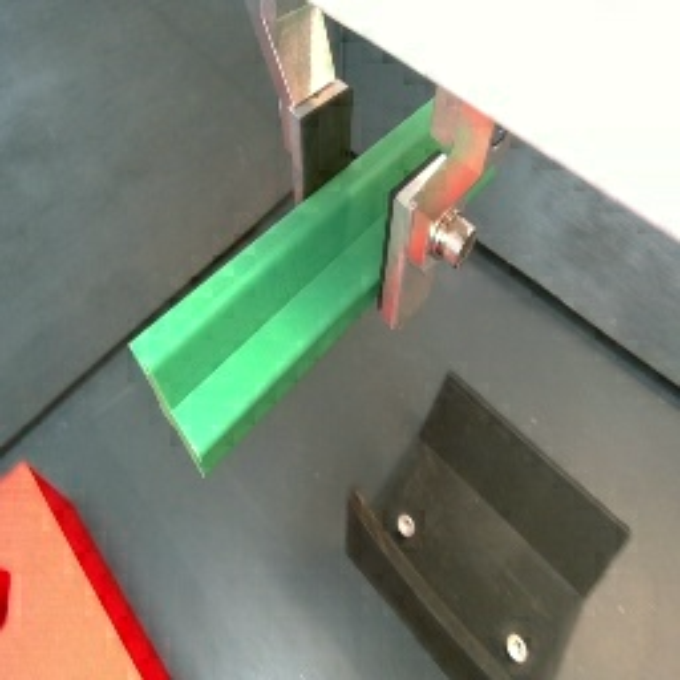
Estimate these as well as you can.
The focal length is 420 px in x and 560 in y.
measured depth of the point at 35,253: 29.2 cm
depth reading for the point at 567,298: 33.2 cm
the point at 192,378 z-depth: 11.5 cm
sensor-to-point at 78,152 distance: 30.4 cm
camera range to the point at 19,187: 28.6 cm
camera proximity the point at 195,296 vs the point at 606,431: the point at 195,296
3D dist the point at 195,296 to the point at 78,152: 25.9 cm
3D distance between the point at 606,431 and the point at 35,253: 41.8 cm
